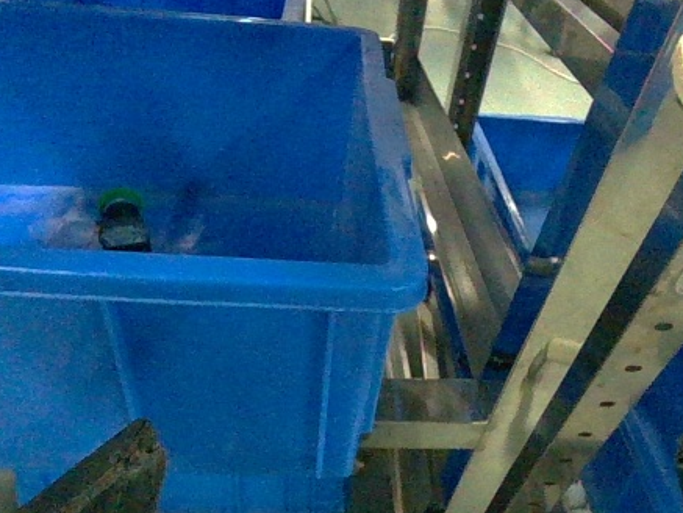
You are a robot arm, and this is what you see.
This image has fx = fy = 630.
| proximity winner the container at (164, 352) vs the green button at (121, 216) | The container |
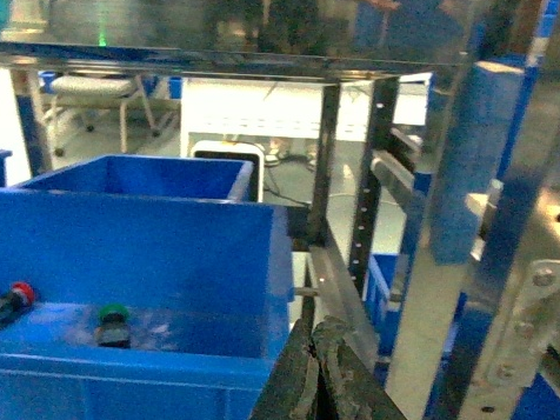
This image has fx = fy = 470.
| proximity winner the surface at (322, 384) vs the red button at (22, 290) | The surface at (322, 384) |
